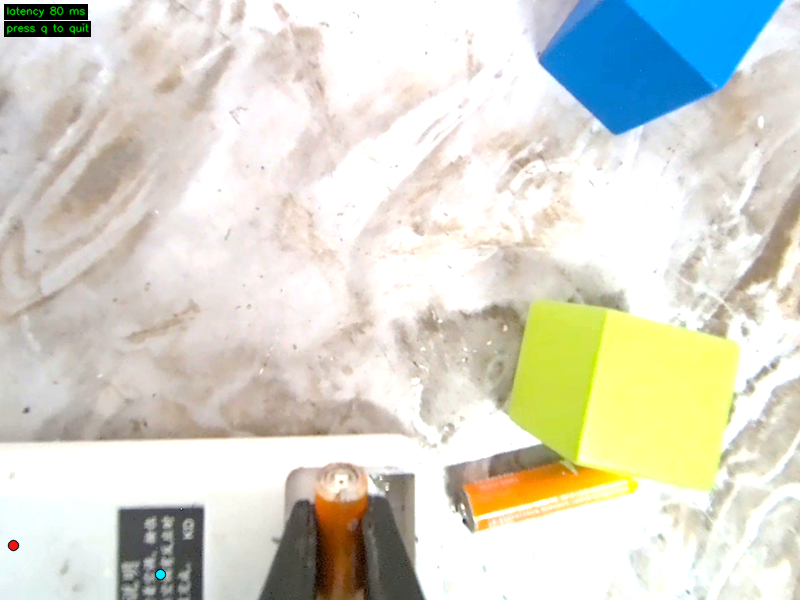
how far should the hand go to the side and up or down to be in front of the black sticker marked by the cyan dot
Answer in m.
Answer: 0.035 left, 0.006 down
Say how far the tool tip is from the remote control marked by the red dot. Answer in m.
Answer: 0.064
